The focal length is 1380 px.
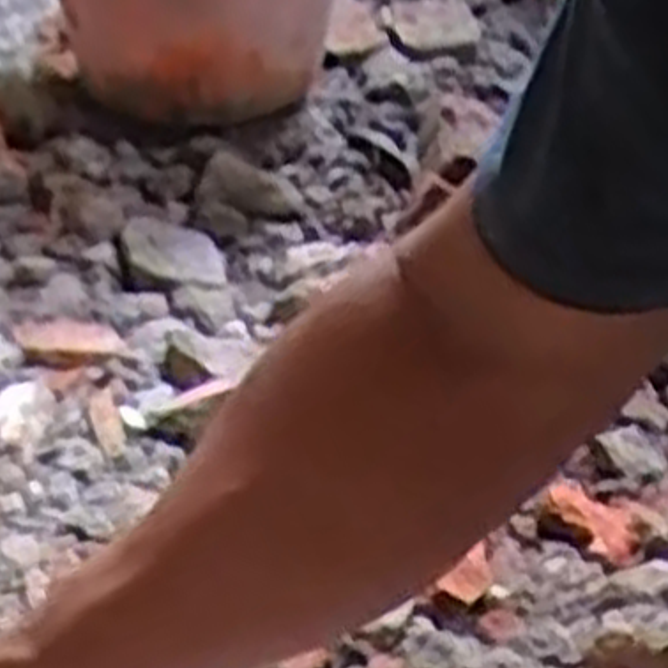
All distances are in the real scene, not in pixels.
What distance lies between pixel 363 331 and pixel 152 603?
102mm

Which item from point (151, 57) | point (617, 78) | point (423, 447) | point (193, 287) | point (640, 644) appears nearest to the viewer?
point (617, 78)

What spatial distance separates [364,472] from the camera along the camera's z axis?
1.294ft

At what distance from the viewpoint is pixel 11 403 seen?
2.514 feet

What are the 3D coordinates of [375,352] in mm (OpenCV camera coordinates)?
(12, 5, 399)

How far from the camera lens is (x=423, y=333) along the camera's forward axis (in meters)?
0.396

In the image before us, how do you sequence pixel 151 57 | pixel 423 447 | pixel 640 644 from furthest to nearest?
pixel 151 57
pixel 640 644
pixel 423 447

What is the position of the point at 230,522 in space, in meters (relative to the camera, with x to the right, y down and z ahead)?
(-0.030, 0.055, 0.402)

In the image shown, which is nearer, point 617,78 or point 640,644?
point 617,78

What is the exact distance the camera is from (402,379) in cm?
39.7

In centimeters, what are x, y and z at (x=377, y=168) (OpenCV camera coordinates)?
(3.1, -11.9, 101.6)

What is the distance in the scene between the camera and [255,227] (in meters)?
0.981

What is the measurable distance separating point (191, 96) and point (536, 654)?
0.541 m

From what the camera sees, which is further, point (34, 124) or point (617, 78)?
point (34, 124)

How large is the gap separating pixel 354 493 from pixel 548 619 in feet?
0.962

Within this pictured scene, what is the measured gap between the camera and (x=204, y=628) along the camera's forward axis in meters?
0.408

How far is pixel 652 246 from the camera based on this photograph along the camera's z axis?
322 mm

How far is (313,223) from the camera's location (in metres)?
0.992

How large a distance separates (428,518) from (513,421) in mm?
38

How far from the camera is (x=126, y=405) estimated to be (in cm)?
77.7

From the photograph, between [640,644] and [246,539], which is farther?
[640,644]

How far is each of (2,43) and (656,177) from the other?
0.982 meters

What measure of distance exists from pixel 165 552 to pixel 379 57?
0.786 metres
